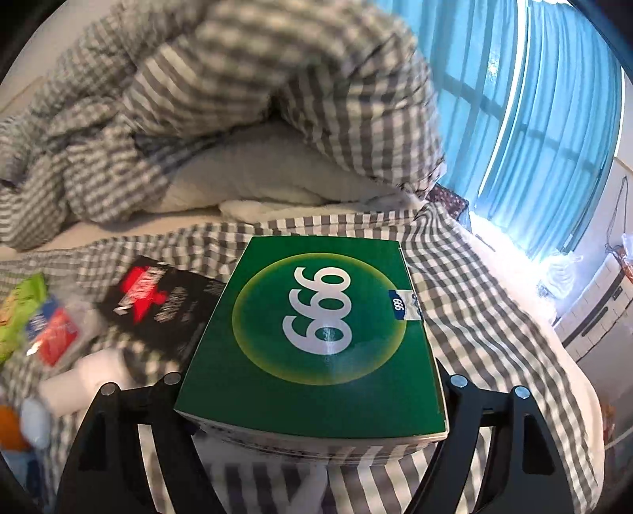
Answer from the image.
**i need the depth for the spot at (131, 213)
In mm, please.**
262 mm.

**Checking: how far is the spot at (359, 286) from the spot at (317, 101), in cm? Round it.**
14 cm.

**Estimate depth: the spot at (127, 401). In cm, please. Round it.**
6 cm.

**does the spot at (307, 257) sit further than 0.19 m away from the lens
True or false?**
False.

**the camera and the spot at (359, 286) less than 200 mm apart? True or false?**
True.

